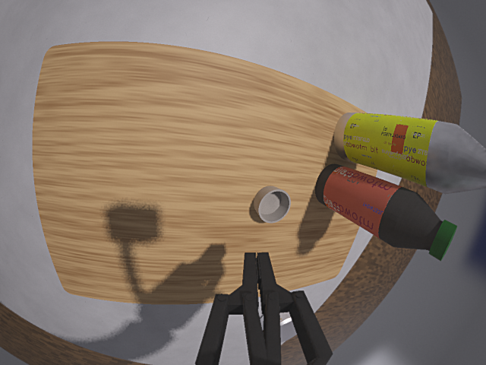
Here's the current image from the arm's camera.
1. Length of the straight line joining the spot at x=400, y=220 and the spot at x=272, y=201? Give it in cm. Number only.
12.3
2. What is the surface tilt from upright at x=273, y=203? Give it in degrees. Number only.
90
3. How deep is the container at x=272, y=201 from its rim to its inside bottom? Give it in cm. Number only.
1.4
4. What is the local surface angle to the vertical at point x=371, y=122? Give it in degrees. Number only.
0
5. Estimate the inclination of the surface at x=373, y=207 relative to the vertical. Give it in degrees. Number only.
0
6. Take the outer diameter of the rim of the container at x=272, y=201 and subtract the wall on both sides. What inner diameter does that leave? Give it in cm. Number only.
3.1
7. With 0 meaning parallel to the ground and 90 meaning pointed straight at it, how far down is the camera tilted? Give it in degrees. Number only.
64
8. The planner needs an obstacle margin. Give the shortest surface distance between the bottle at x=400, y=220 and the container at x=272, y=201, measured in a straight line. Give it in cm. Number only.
4.3
